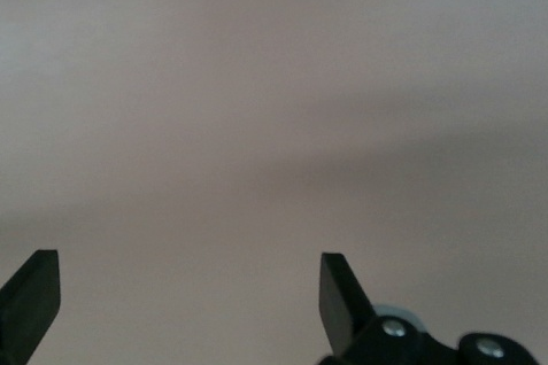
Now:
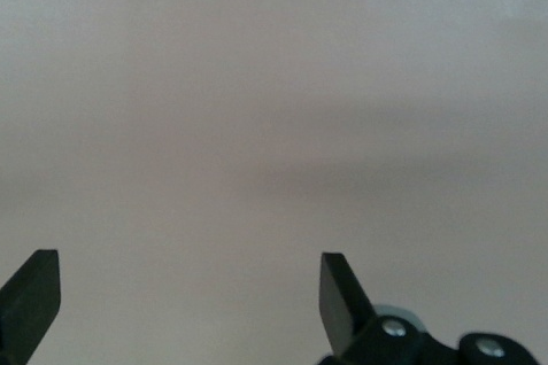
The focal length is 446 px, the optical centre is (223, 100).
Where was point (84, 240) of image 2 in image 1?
[206, 310]
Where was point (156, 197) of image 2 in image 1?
[275, 258]
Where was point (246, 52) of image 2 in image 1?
[349, 97]
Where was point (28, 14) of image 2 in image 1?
[125, 91]
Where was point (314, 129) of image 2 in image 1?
[432, 166]
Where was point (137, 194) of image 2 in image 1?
[254, 257]
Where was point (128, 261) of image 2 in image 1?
[253, 327]
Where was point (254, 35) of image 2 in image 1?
[355, 78]
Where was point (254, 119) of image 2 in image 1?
[367, 165]
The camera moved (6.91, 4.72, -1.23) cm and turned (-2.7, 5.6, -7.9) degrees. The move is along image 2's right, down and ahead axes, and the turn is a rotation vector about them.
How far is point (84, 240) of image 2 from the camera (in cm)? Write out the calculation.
Same point in image 1: (206, 310)
Lens distortion: small
With the camera's turn undone = (206, 310) rotated by (2.7, -5.6, 7.9) degrees = (136, 280)
Shift in x = 136 − 84 = 52 px
Pixels from centre = 136 − 223 = -87 px
Depth = (focal length × move right − pixels from centre × move ahead) ÷ shift = (446 × 6.91 − (-87) × (-1.23)) ÷ 52 = (3081.86 − 107.01) ÷ 52 = 2974.85 ÷ 52 = 57.2 cm
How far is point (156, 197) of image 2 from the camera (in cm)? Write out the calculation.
Same point in image 1: (275, 258)
Lens distortion: small
With the camera's turn undone = (275, 258) rotated by (2.7, -5.6, 7.9) degrees = (211, 237)
Shift in x = 211 − 156 = 55 px
Pixels from centre = 211 − 223 = -12 px
Depth = (focal length × move right − pixels from centre × move ahead) ÷ shift = (446 × 6.91 − (-12) × (-1.23)) ÷ 55 = (3081.86 − 14.76) ÷ 55 = 3067.1 ÷ 55 = 55.8 cm
